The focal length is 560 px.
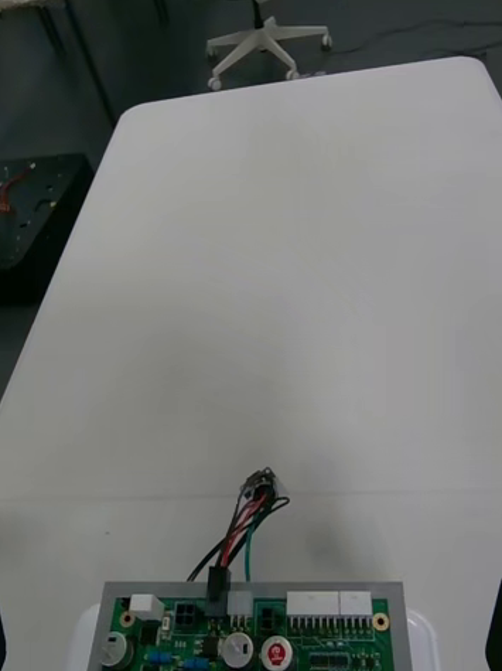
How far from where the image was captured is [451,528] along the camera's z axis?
0.497 m

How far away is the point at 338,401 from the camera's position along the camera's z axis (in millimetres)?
609

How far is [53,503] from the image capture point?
0.593 m

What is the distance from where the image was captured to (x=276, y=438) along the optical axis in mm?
593

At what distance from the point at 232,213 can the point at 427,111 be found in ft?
1.319

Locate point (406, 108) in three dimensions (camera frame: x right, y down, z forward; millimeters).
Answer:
(277, -405, 977)

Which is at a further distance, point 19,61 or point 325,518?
point 19,61

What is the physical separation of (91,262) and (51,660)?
1.787 ft

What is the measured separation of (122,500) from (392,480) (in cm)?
27.5

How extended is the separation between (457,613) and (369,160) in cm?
67.1

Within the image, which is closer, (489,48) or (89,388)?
(89,388)

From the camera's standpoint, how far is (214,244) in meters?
0.826

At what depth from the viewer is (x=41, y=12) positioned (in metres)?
3.531

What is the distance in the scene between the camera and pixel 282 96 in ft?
3.580

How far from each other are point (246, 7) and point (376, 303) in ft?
10.908

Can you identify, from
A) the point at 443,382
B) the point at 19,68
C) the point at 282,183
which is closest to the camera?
the point at 443,382

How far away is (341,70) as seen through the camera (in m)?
2.686

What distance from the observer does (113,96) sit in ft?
9.479

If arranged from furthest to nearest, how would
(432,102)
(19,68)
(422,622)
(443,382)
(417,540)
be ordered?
(19,68) > (432,102) > (443,382) > (417,540) > (422,622)

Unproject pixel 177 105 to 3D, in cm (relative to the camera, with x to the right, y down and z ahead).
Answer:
(-15.5, -48.5, 115.9)

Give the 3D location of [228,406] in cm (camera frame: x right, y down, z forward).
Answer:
(-2.6, 8.0, 63.1)

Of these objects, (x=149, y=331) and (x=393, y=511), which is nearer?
(x=393, y=511)

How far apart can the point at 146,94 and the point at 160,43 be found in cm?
63.6
